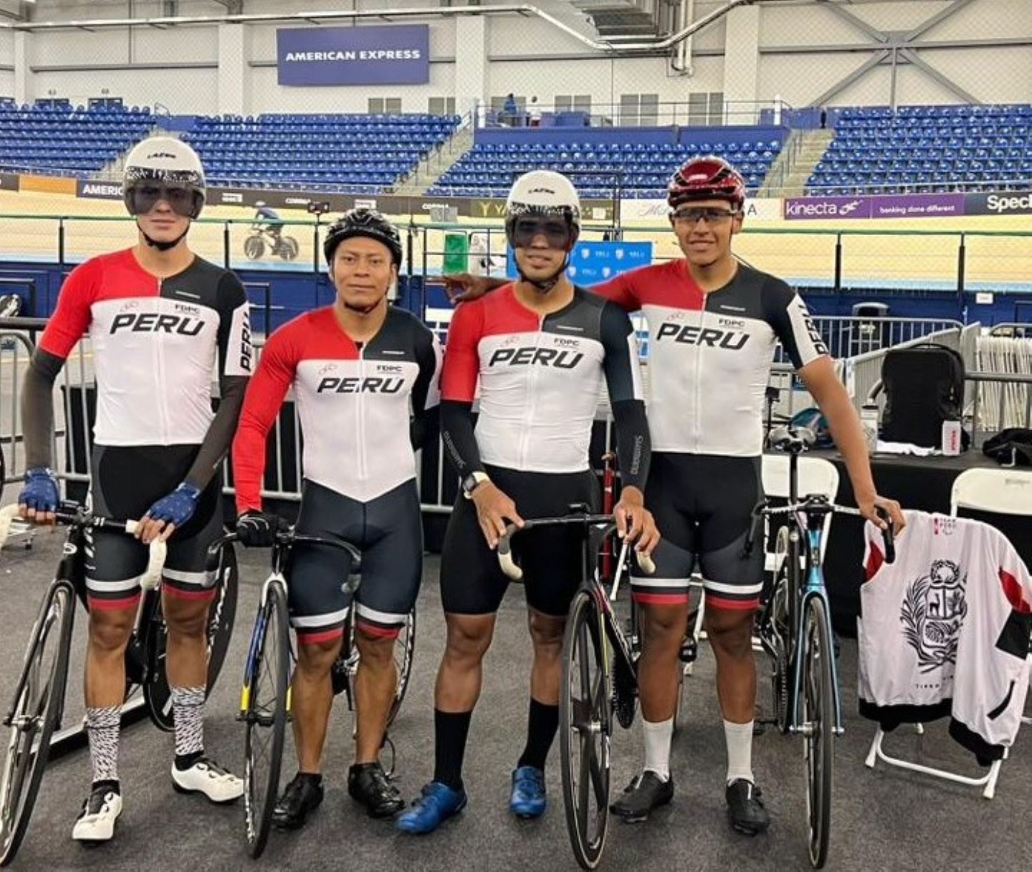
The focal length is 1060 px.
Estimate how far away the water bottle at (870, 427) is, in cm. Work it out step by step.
Opposite edges: (870, 405), (869, 452)
Physical size ≈ 21.1 cm
Apparent size = √((870 − 869)² + (452 − 405)²) = 47 px
Distance from the camera = focal length × physical size / apparent size = 1060 × 21.1 / 47 = 475.9 cm
